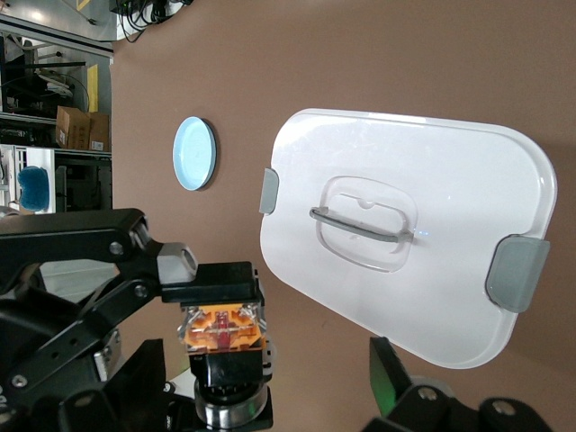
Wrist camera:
How far away from the fingertips is the grey clip @ x=520, y=256? No need to be exact. Answer in a sentence.
Answer: The straight-line distance between the gripper tips and the grey clip @ x=520, y=256 is 24 centimeters.
